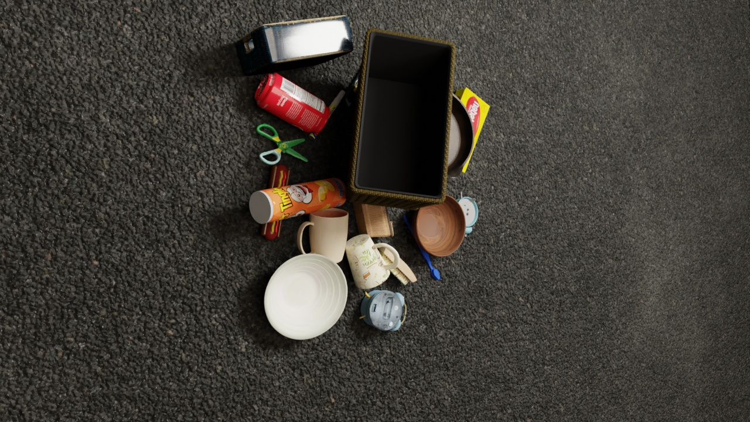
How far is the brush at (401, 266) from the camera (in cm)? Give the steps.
Edge pixels: (379, 243), (412, 282)
True size across the line of sight ≈ 11.9 cm
Size in the image = sqrt((412 - 379)^2 + (282 - 243)^2) = 51 px
Focal length ≈ 540 px
Distance = focal length * true size / size in the image = 540 * 11.9 / 51 = 126.0 cm
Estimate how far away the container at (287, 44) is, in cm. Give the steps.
Edge pixels: (237, 54), (350, 33)
True size across the line of sight ≈ 22.6 cm
Size in the image = sqrt((350 - 237)^2 + (54 - 33)^2) = 115 px
Distance = focal length * true size / size in the image = 540 * 22.6 / 115 = 106.1 cm
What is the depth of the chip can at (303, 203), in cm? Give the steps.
Edge pixels: (249, 210), (345, 188)
True size across the line of sight ≈ 19.6 cm
Size in the image = sqrt((345 - 249)^2 + (210 - 188)^2) = 98 px
Distance = focal length * true size / size in the image = 540 * 19.6 / 98 = 108.0 cm
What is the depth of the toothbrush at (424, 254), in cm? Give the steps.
Edge pixels: (405, 213), (438, 280)
True size across the line of sight ≈ 18.0 cm
Size in the image = sqrt((438 - 405)^2 + (280 - 213)^2) = 75 px
Distance = focal length * true size / size in the image = 540 * 18.0 / 75 = 129.6 cm
